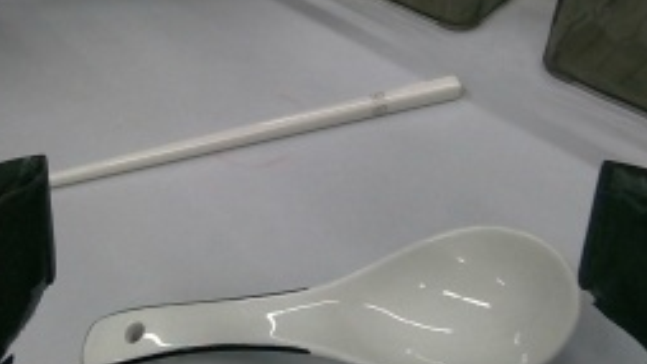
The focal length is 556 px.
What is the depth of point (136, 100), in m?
0.243
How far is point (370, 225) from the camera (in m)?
0.177
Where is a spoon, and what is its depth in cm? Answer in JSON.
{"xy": [383, 317], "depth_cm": 15.1}
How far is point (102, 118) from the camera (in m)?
0.239
